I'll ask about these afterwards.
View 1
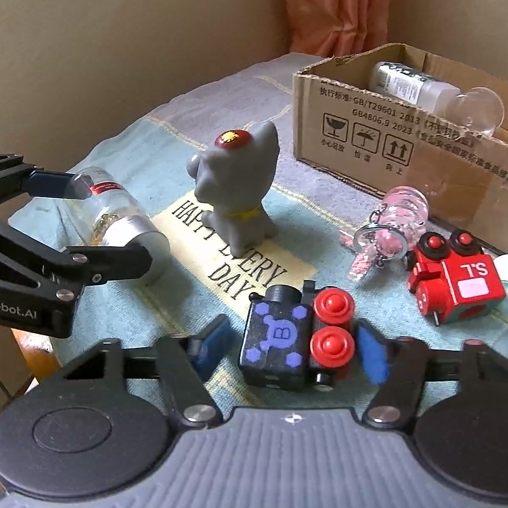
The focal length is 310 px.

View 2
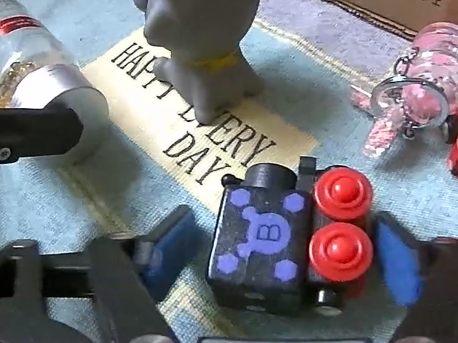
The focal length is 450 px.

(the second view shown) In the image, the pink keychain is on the right.
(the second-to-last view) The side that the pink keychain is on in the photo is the right.
